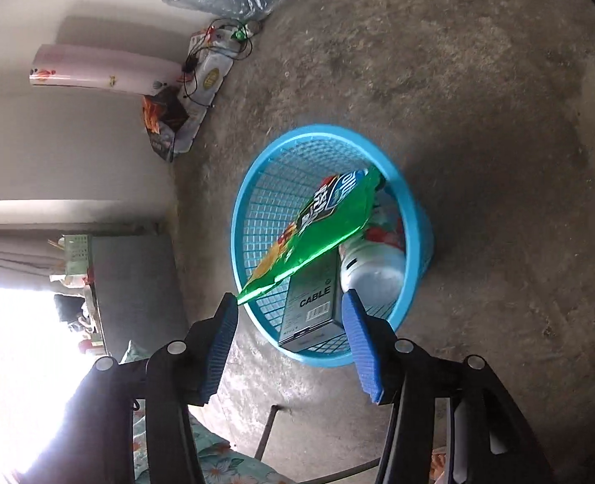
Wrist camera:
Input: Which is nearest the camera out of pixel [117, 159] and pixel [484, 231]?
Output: pixel [484, 231]
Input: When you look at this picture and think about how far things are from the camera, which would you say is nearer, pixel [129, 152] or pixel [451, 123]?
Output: pixel [451, 123]
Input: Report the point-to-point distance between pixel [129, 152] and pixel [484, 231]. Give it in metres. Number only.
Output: 1.327
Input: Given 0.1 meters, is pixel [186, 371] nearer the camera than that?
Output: yes
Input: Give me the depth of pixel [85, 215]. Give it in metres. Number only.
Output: 0.877
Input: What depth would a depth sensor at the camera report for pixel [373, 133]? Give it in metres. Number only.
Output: 0.418
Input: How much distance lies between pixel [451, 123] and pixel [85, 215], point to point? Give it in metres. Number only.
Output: 1.334
